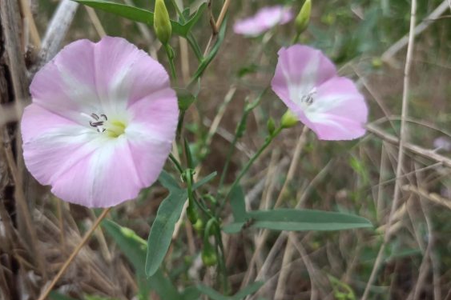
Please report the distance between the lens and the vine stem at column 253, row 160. Roughly 5.9 inches from the viewpoint.
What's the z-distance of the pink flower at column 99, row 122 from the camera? The depth is 5.5 inches.
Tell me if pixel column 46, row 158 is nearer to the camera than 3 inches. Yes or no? No
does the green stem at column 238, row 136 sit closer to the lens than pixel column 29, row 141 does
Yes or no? No
